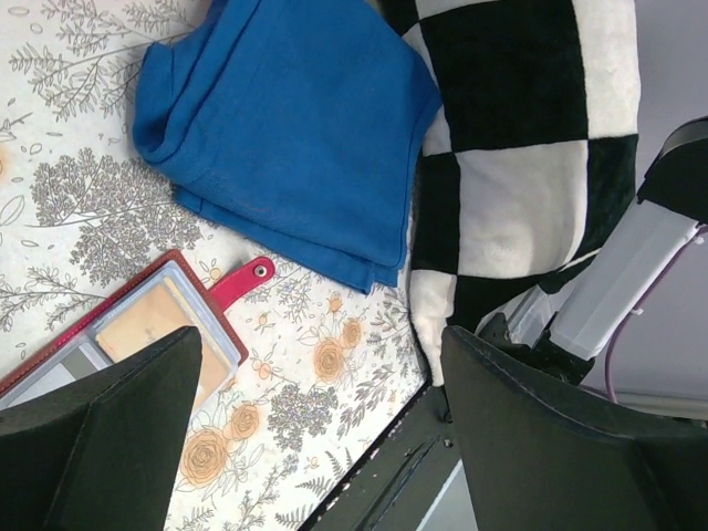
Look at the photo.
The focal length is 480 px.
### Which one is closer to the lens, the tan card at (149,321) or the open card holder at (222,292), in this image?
The tan card

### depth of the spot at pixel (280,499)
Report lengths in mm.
390 mm

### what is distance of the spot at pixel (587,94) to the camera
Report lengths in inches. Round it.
21 in

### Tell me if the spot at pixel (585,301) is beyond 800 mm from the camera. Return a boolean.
False

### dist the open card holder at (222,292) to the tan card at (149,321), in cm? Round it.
7 cm

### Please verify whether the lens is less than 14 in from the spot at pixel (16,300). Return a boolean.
True

